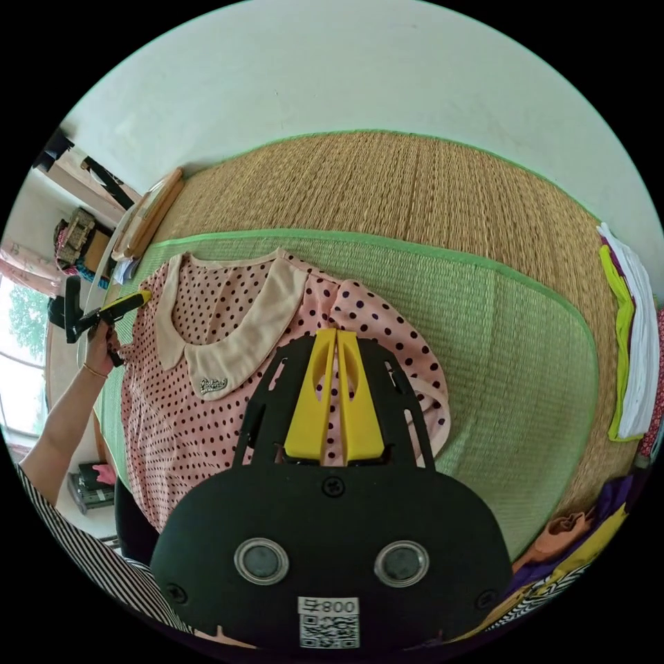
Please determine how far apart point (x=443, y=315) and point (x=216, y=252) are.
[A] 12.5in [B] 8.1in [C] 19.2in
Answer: A
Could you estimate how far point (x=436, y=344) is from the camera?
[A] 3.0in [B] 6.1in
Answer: B
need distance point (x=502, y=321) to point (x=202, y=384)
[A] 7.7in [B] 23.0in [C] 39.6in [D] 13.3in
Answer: D
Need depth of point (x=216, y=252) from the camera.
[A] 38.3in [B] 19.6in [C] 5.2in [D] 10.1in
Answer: D
